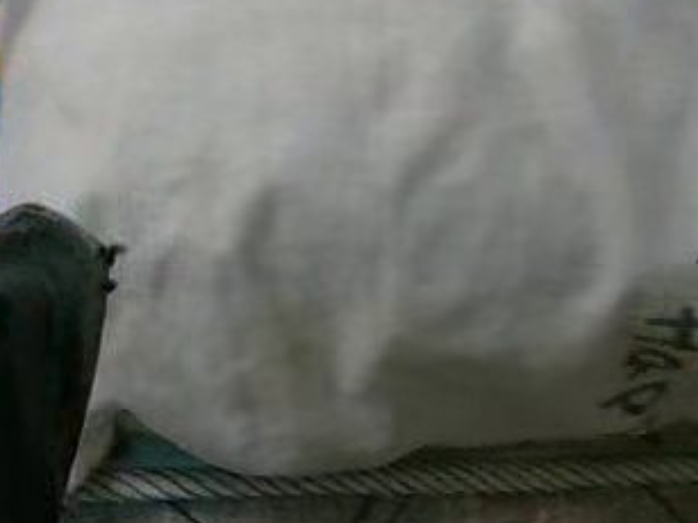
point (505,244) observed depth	221 mm
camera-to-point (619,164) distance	218 mm
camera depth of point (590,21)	215 mm
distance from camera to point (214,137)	221 mm
